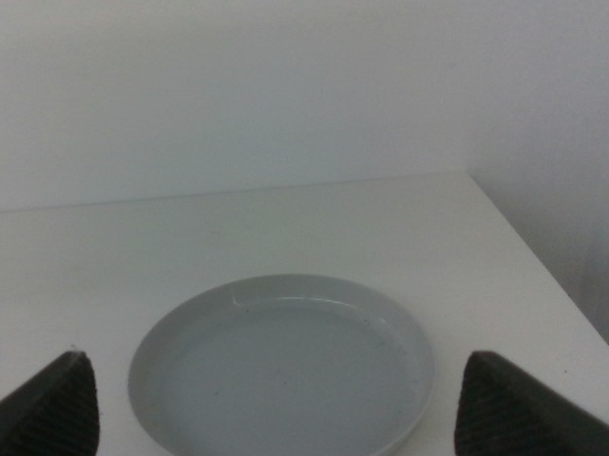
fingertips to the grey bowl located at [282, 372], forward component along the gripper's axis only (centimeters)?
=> 22.5 centimeters more.
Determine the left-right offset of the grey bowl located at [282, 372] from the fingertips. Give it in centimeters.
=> 1.5 centimeters right, roughly.
